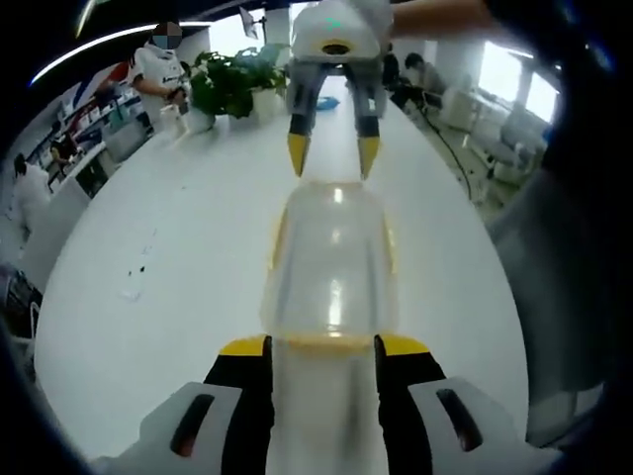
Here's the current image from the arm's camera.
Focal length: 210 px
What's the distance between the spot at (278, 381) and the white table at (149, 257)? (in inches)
They're about 11.1 in apart.

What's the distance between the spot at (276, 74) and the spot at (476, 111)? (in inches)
They're about 126.4 in apart.

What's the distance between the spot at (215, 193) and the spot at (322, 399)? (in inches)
They're about 14.6 in apart.

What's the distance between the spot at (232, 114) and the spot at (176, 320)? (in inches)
They're about 23.4 in apart.

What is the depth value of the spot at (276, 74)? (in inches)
The camera is 20.1 in from the spot at (276, 74).

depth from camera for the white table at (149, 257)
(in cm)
Approximately 26.0 cm.

